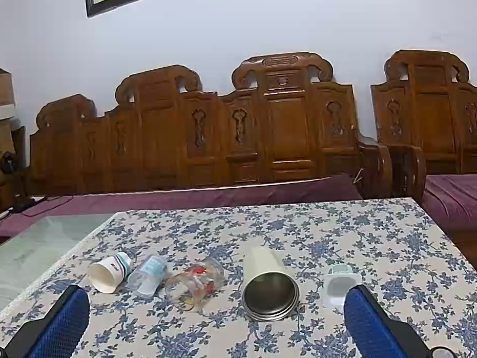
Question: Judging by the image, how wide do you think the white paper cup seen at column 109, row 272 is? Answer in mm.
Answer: approximately 69 mm

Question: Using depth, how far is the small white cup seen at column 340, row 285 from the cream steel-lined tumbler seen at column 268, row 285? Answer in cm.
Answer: approximately 13.4 cm

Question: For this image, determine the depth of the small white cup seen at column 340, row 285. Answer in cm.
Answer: approximately 51.3 cm

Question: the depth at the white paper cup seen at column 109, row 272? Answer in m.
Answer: approximately 0.598 m

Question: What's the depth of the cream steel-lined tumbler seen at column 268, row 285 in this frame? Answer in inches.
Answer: approximately 19.7 in

